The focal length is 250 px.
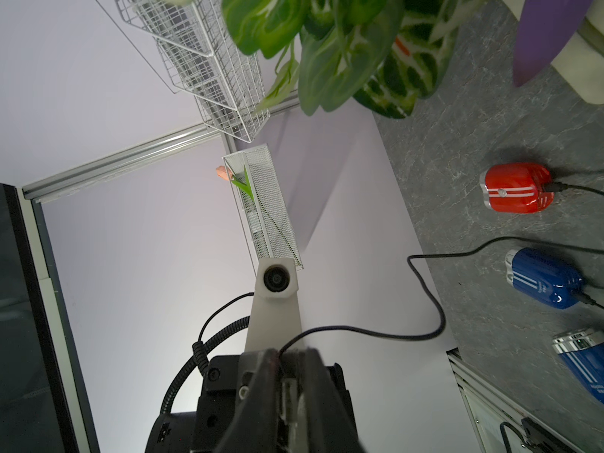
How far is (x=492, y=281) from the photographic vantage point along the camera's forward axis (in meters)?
0.434

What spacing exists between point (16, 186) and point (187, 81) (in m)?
0.597

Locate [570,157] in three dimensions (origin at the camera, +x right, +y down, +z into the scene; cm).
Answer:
(26.6, -6.4, 26.6)

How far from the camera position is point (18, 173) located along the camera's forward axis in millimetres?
596

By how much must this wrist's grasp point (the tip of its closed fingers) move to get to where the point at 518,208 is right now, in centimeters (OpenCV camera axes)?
(25.3, -6.8, 21.0)

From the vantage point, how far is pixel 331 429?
0.204ft

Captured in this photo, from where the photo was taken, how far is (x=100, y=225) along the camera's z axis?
67.6cm

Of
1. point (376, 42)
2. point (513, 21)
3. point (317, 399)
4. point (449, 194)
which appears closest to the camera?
point (317, 399)

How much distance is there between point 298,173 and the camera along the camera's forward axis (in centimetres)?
70.0

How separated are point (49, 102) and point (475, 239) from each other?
2.615ft

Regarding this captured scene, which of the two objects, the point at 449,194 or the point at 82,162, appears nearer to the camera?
the point at 449,194

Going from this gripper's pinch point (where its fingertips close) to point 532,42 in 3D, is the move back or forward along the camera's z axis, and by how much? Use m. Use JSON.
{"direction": "forward", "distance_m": 0.150}

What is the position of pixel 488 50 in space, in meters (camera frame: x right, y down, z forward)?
(0.219, -0.195, 0.308)

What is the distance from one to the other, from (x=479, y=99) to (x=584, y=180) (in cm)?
14.7

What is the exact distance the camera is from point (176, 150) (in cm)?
68.0

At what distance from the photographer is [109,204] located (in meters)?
0.680

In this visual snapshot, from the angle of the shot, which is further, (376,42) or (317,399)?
(376,42)

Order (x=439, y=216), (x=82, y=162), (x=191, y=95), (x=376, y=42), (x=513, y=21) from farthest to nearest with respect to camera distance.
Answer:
(x=82, y=162) → (x=191, y=95) → (x=439, y=216) → (x=513, y=21) → (x=376, y=42)

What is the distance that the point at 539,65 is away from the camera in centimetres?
24.2

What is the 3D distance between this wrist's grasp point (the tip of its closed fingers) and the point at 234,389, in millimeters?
97

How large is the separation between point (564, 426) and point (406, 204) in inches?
16.50

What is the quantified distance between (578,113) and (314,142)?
1.711ft

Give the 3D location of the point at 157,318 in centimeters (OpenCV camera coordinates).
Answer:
(-39.2, 23.1, 66.8)

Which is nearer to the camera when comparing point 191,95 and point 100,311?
point 191,95

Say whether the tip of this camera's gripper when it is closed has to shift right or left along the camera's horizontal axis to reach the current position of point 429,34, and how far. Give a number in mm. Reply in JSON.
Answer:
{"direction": "right", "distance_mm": 53}

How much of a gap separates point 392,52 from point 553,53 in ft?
0.730

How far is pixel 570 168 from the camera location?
268 mm
